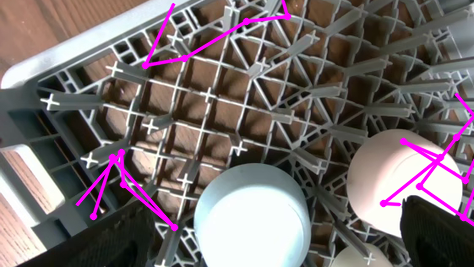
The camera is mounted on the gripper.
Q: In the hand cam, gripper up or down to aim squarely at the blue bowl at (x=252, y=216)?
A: Down.
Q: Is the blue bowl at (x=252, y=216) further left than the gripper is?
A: Yep.
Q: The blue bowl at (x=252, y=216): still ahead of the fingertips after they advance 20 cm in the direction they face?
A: Nope.
